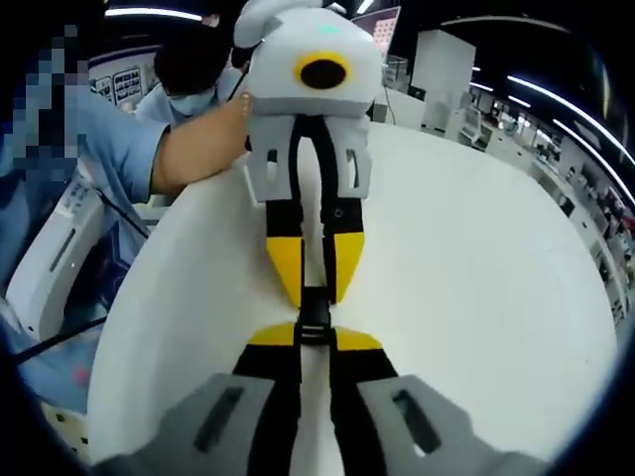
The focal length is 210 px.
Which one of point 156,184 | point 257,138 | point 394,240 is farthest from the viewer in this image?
point 156,184

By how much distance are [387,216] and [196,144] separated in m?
0.247

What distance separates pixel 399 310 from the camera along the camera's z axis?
0.459 ft

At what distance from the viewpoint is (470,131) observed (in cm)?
210.9

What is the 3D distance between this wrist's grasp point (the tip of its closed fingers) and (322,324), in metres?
0.008

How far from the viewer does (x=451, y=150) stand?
0.443 m

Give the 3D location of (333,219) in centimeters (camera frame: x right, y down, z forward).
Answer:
(1.0, -1.1, 12.7)

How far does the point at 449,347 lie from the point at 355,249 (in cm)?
10.6

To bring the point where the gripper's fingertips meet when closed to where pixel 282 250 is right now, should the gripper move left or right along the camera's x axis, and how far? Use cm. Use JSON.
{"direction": "left", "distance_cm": 3.2}

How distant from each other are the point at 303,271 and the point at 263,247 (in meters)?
0.061

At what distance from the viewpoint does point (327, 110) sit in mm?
112

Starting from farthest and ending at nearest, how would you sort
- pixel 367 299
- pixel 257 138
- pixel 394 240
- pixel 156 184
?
pixel 156 184 → pixel 394 240 → pixel 367 299 → pixel 257 138

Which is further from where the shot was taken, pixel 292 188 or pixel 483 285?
pixel 483 285

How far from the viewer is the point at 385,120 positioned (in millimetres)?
1663

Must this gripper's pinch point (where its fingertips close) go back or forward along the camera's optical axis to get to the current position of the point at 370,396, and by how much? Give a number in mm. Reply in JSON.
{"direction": "back", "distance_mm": 79}

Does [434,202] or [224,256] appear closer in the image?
[224,256]

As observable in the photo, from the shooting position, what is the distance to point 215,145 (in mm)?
222

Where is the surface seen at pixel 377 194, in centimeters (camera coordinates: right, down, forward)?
(7.3, -5.2, 24.3)

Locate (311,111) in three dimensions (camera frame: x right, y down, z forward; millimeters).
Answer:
(-4, -78, 112)

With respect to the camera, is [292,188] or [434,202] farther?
[434,202]

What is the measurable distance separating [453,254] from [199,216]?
0.269 m

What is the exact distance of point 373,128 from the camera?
46.9 centimetres

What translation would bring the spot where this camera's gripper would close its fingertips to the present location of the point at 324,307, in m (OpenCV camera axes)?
(-0.006, -0.010, 0.003)

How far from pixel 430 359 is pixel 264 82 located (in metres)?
0.198

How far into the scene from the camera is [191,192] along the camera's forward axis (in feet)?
0.754

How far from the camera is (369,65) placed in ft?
0.263

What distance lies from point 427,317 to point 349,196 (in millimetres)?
107
